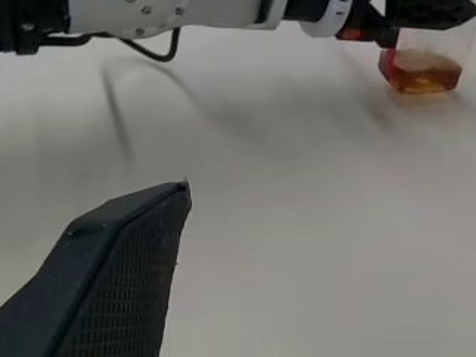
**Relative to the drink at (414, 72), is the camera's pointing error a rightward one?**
no

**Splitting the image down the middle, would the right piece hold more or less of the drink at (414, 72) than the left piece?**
more

